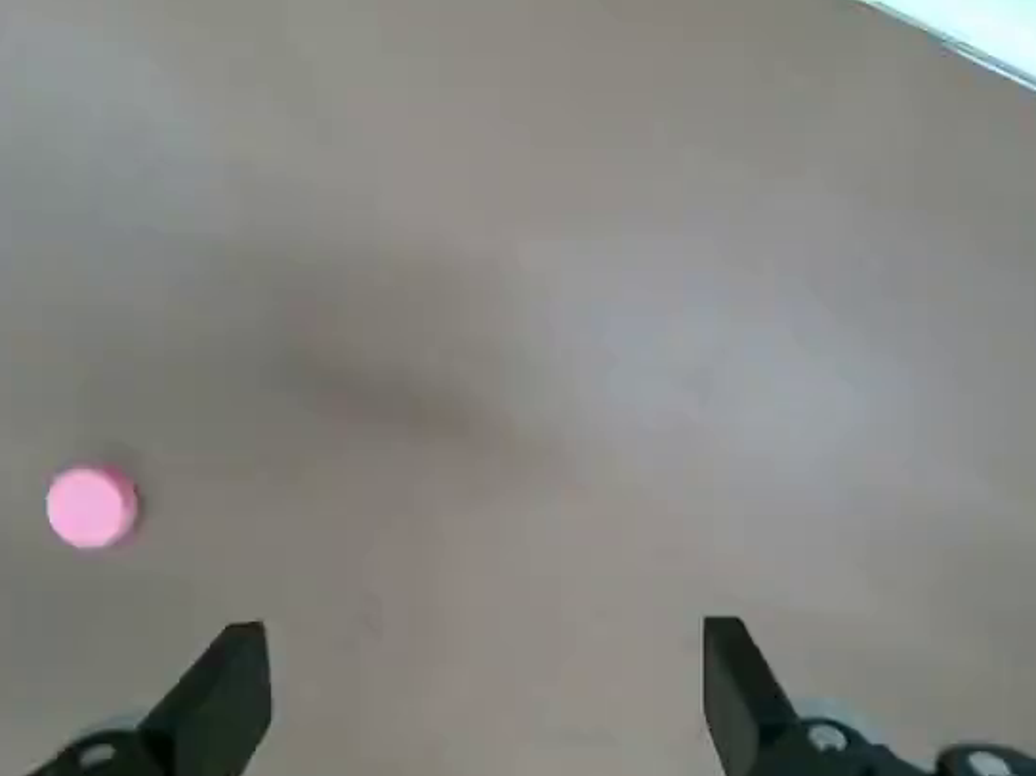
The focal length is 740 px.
Can the hand, opened 92 mm, get around the cap? (Y/N)
Y
Please tell me the depth of the cap as seen from the camera. A rough figure will do.
Estimated at 373 mm.
